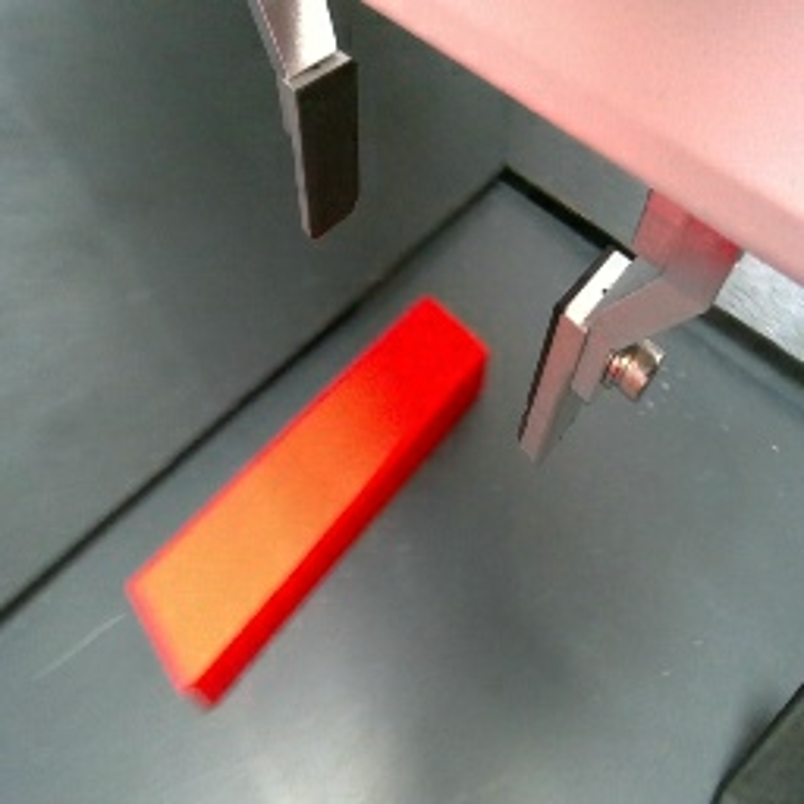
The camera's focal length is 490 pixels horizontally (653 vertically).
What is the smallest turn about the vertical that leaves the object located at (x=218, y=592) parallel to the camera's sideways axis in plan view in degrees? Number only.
44
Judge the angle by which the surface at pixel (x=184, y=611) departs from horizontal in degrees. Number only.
2
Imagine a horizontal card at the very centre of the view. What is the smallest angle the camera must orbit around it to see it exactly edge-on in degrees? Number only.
53
